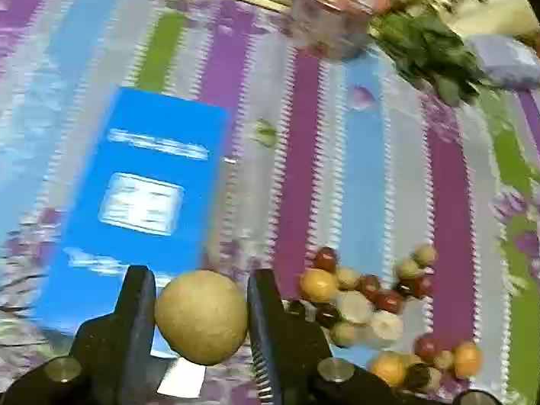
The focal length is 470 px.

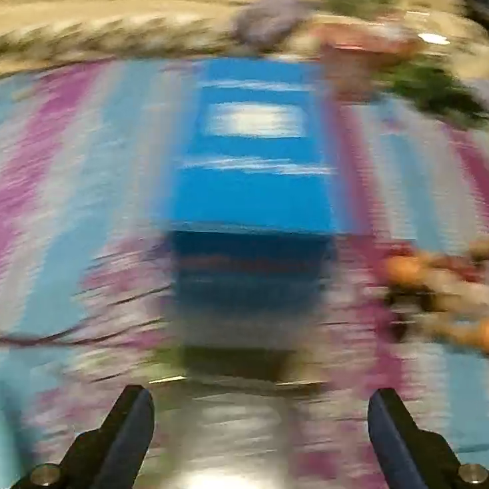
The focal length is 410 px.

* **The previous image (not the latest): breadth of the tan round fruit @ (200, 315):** 23 mm
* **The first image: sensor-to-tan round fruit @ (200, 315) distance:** 109 mm
